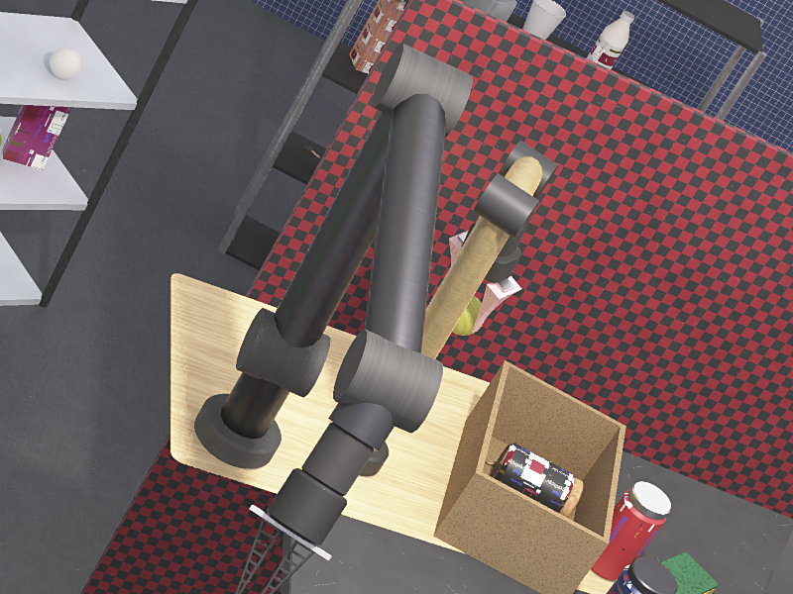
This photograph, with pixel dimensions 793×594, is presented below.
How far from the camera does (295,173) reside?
4.773m

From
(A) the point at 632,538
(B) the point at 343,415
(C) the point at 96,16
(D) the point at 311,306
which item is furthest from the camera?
(C) the point at 96,16

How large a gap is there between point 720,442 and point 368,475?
3.194 ft

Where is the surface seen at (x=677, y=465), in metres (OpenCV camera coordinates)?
(0.487, 0.293, 3.558)

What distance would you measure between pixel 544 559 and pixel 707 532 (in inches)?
17.32

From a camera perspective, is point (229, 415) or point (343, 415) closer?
point (343, 415)

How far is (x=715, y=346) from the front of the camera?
341.9cm

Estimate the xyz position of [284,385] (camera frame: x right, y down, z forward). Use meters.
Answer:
(-0.141, 0.112, 2.594)

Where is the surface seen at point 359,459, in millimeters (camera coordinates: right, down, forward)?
(-40, 177, 2232)

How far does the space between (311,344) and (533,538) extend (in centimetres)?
40.6

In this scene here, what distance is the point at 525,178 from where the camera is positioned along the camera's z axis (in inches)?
101.42

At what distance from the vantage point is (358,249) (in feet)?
8.287

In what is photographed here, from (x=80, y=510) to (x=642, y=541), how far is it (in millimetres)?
1466

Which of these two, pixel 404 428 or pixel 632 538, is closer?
pixel 404 428

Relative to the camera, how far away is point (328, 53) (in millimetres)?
4595

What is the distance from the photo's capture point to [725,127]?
3.189m

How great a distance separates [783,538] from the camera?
3.158 m

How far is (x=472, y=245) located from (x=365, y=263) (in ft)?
2.666

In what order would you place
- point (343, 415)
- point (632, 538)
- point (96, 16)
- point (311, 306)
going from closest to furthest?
1. point (343, 415)
2. point (311, 306)
3. point (632, 538)
4. point (96, 16)

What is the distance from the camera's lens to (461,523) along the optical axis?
271.4 cm

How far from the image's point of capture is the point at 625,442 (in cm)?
352.7

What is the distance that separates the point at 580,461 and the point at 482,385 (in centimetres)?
20.6

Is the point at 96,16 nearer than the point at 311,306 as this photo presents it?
No
